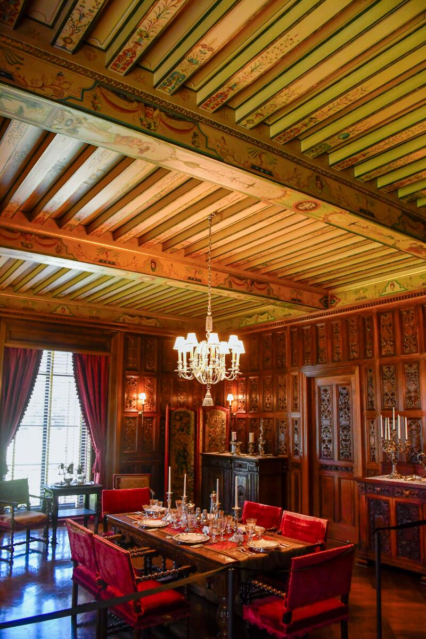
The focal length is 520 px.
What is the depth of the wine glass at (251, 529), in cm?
448.8
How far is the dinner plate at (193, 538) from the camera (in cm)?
438.1
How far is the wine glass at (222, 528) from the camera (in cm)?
453.1
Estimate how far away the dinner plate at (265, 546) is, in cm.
416.4
